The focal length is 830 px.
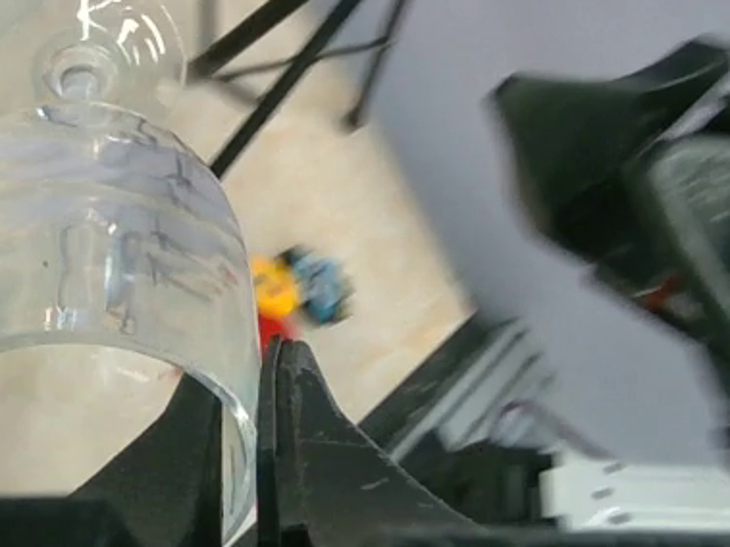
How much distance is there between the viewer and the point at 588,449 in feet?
3.195

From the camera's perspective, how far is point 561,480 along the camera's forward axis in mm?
598

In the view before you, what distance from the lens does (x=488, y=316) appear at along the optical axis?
964 mm

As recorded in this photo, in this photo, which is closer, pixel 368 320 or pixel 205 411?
pixel 205 411

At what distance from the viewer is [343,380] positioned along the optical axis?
0.725 m

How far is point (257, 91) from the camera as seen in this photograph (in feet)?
2.465

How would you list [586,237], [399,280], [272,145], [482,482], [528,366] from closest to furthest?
[586,237], [482,482], [272,145], [399,280], [528,366]

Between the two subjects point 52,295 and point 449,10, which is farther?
point 449,10

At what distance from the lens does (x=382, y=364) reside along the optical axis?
76.6 centimetres

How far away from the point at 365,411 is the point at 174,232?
61.9 cm

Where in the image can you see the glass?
[72, 243]

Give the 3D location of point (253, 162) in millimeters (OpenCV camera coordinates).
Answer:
(-99, -96, 718)

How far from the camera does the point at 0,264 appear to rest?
11.5cm

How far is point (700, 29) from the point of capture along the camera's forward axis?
29.11 inches

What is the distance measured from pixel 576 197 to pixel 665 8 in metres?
0.523

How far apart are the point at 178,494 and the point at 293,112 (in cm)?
72.3

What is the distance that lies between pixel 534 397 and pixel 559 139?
68.7cm

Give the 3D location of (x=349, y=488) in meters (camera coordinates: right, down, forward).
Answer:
(-0.002, 0.021, 0.084)
